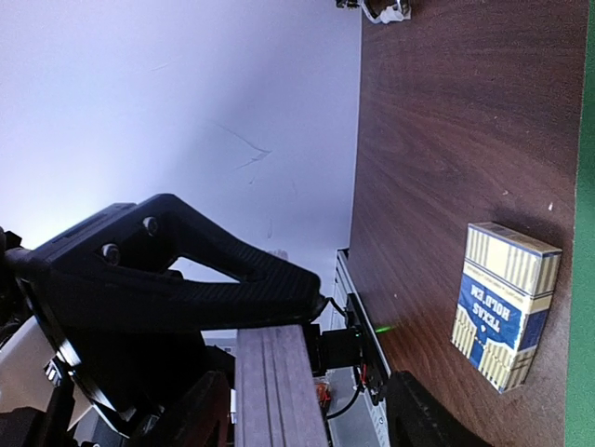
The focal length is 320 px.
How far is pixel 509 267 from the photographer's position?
0.147 metres

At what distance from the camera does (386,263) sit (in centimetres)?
38.9

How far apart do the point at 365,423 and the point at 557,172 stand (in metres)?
0.502

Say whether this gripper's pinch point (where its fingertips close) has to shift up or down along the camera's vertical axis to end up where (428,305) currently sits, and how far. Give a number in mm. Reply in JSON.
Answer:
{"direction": "down", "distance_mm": 27}

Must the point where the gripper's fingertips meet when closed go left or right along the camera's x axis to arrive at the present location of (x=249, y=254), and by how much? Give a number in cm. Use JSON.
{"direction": "left", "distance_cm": 1.9}

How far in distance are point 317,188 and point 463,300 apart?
0.402 m

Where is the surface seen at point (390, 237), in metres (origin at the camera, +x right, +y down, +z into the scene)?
(0.107, 0.019, 0.377)

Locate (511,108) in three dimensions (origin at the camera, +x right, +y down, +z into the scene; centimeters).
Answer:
(12.9, -6.9, 15.6)

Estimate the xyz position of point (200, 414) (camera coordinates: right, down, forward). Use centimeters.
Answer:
(-2.8, 5.3, 7.3)

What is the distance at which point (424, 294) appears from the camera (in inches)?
11.38

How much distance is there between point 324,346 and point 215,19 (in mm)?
539

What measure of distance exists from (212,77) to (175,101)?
75 millimetres

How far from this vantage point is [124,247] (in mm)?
92

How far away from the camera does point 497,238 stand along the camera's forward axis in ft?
0.517

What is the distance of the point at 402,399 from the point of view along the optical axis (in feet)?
0.270

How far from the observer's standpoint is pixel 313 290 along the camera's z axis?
0.277 feet

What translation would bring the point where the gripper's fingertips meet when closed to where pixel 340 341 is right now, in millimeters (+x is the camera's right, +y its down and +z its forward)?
(57, 127, 361)

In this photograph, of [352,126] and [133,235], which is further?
[352,126]

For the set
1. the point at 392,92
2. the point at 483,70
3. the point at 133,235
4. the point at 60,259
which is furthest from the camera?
the point at 392,92

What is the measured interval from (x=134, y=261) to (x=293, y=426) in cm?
7.6

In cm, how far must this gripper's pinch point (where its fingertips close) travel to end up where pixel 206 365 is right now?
7.7

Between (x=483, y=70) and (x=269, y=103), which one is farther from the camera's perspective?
(x=269, y=103)

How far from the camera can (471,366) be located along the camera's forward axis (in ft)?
0.668

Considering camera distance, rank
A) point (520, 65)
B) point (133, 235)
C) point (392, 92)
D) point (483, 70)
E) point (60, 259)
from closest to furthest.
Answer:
point (60, 259) < point (133, 235) < point (520, 65) < point (483, 70) < point (392, 92)

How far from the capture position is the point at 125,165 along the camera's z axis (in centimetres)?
50.7

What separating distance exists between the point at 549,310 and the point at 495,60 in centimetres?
15.7

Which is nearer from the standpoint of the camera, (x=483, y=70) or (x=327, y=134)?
(x=483, y=70)
